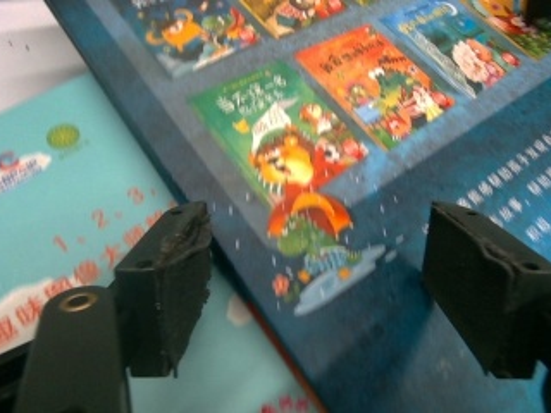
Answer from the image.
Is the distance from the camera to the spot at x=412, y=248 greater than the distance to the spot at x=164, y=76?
no
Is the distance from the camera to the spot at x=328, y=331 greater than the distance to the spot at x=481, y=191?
no
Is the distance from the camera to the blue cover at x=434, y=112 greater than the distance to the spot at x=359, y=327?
yes
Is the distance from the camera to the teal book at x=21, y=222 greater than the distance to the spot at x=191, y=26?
no
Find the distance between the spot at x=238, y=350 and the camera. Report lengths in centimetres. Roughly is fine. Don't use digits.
ten centimetres
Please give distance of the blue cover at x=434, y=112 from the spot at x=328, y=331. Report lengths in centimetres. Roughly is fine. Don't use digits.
eight centimetres
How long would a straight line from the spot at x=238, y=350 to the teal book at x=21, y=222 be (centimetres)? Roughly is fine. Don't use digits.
seven centimetres
